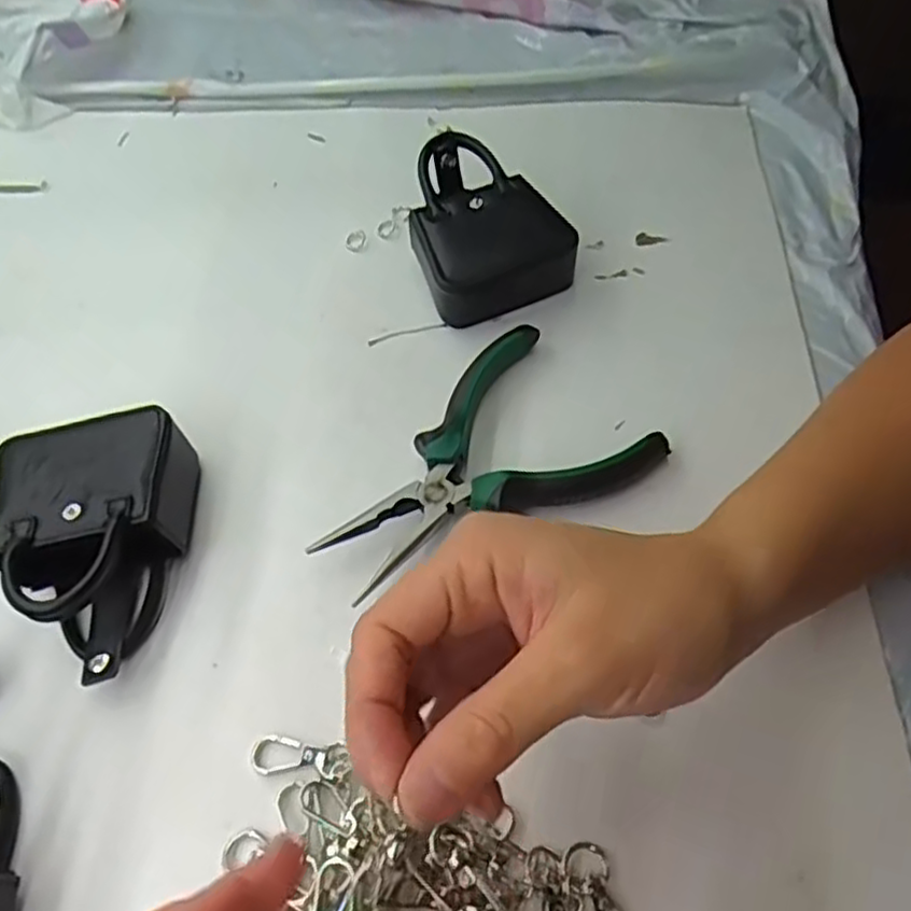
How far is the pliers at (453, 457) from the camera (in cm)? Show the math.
Edges: (308, 555), (536, 327)
True span parallel to the image plane ≈ 14.4 cm
Span in the image = √((536 − 308)² + (555 − 327)²) = 322 px
Focal length ≈ 750 px
Distance = focal length × true span / span in the image = 750 × 14.4 / 322 = 33.5 cm
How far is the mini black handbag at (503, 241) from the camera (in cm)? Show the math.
Edges: (462, 132), (462, 328)
True span parallel to the image plane ≈ 10.5 cm
Span in the image = 328 − 132 = 196 px
Distance = focal length × true span / span in the image = 750 × 10.5 / 196 = 40.2 cm
